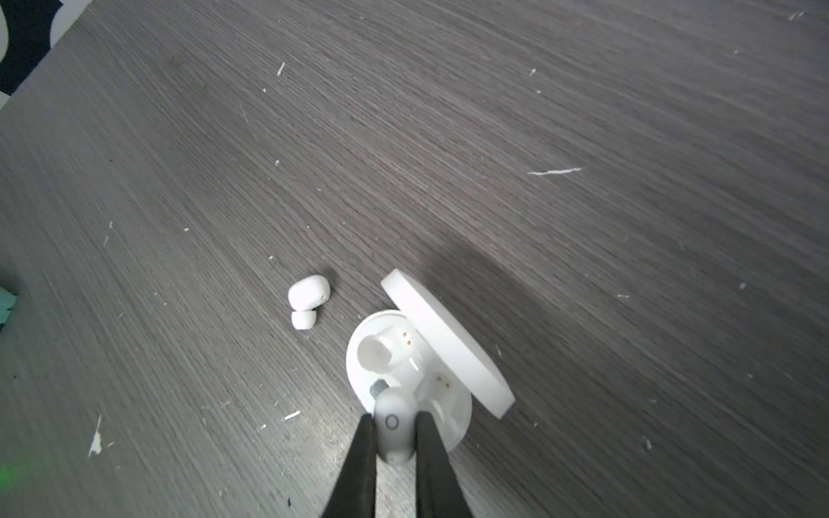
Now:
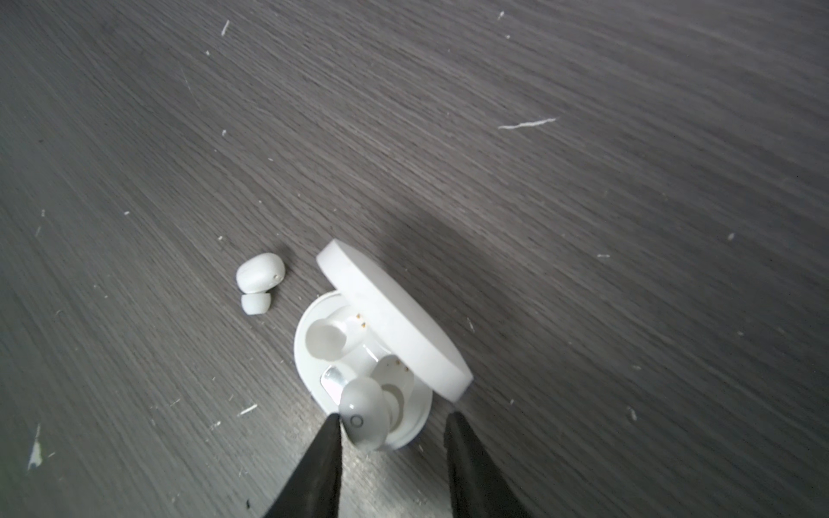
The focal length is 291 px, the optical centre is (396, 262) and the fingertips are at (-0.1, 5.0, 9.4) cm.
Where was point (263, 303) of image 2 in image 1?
[310, 319]
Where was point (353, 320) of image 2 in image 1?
[400, 338]
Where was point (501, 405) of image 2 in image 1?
[525, 427]
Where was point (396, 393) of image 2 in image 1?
[439, 408]
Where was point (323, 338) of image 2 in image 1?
[371, 352]
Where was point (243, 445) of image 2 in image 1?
[286, 448]
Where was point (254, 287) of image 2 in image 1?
[304, 305]
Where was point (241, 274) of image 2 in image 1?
[292, 293]
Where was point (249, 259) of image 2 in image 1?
[300, 279]
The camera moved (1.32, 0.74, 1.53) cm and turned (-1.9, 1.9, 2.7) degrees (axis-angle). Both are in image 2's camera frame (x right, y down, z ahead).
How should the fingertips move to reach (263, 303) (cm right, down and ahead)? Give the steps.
In image 1: (310, 319)
Lens distortion: small
Without the rotation = (310, 319) rotated by (1.9, -1.9, -2.7) degrees = (303, 314)
Disparity in x = 303 - 263 = 40 px
Pixels from centre = 303 - 396 = -93 px
Depth = (focal length · move right - pixels from centre · move ahead) / disparity = (291 · 1.32 - (-93) · 1.53) / 40 = (384.12 - (-142.29)) / 40 = 526.41 / 40 = 13.2 cm
Right of the camera ≈ -6.0 cm
Down from the camera ≈ 1.7 cm
From the fingertips = (right, down, depth) - fingertips = (-6.0, 1.7, 13.2) - (-0.1, 5.0, 9.4) = (-5.9, -3.3, 3.8) cm
Between the fingers? no
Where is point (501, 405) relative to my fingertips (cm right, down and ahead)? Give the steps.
In image 1: (525, 427)
Lens distortion: small
Without the rotation = (525, 427) rotated by (1.9, -1.9, -2.7) degrees = (519, 406)
Disparity in x = 519 - 501 = 18 px
Pixels from centre = 519 - 396 = 123 px
Depth = (focal length · move right - pixels from centre · move ahead) / disparity = (291 · 1.32 - 123 · 1.53) / 18 = (384.12 - 188.19) / 18 = 195.93 / 18 = 10.9 cm
Right of the camera ≈ 4.0 cm
Down from the camera ≈ 5.0 cm
From the fingertips = (right, down, depth) - fingertips = (4.0, 5.0, 10.9) - (-0.1, 5.0, 9.4) = (4.1, 0.0, 1.5) cm
Between the fingers? maybe
